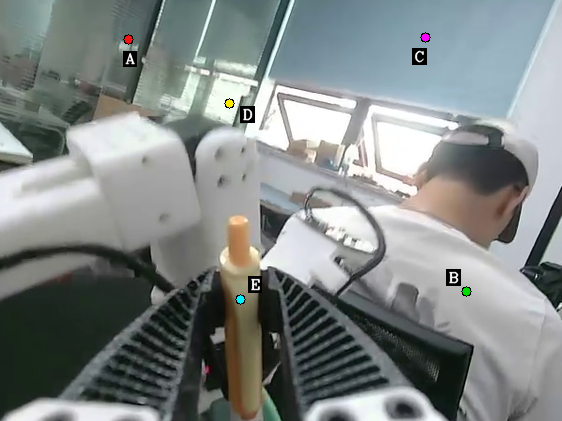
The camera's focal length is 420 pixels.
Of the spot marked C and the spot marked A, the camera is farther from the spot marked A.
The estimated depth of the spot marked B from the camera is 0.57 m.
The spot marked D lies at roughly 4.11 m from the camera.
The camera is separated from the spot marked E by 0.13 m.
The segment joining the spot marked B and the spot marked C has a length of 2.58 m.
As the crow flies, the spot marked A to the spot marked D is 1.04 m.
